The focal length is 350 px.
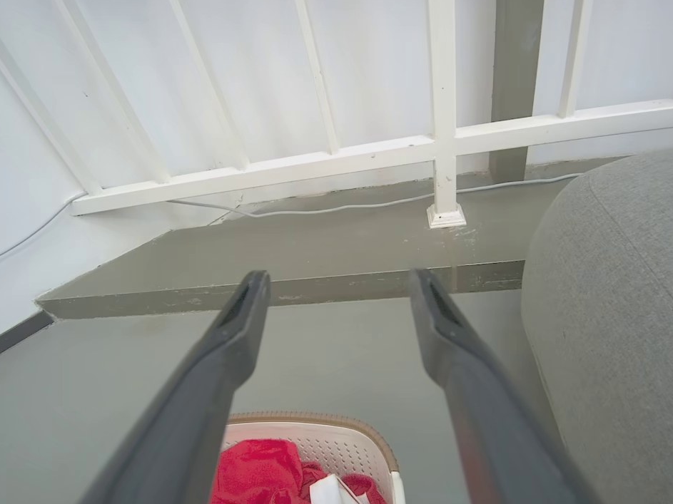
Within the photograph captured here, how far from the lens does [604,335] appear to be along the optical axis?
0.898ft

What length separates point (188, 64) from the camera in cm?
80.6

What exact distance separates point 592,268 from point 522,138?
1.248ft

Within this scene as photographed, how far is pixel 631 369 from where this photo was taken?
0.799ft

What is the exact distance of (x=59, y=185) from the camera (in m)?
0.762

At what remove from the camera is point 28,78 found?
63.9cm

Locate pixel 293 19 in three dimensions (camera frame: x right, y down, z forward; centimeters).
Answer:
(-9.1, -49.2, 73.1)

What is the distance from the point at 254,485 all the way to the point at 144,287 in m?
0.542

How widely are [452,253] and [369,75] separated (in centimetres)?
45.1

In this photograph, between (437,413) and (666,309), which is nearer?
(666,309)

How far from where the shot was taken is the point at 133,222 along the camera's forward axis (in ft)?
2.943

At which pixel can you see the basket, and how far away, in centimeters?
(332,443), 41.4 centimeters

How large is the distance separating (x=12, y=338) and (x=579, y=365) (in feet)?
3.782

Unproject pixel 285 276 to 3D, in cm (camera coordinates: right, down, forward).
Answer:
(-10.4, 5.1, 70.3)

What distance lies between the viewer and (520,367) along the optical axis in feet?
1.727

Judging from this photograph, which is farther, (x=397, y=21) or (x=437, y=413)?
(x=397, y=21)

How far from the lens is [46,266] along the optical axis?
0.816 meters

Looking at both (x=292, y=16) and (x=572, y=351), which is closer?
(x=572, y=351)
